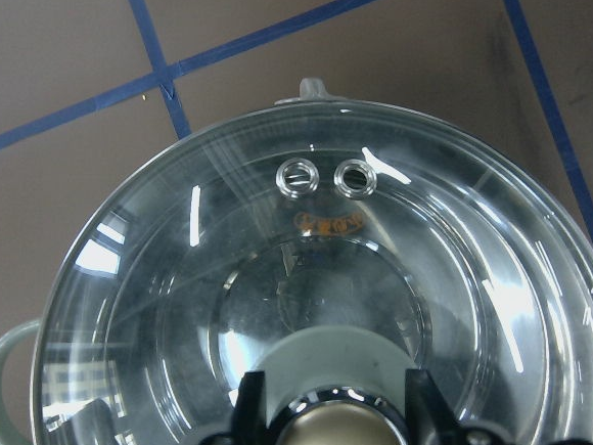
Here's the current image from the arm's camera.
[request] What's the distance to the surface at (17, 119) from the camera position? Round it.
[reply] 33 centimetres
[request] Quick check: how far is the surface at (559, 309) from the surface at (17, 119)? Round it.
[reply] 35 centimetres
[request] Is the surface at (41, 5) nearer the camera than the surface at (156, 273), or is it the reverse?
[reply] The surface at (156, 273)
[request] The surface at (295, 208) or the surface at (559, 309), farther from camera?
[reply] The surface at (295, 208)
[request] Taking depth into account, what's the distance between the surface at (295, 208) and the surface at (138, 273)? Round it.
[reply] 9 centimetres
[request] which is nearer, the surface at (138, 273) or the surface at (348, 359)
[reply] The surface at (348, 359)
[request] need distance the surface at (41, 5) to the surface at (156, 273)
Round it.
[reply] 22 centimetres
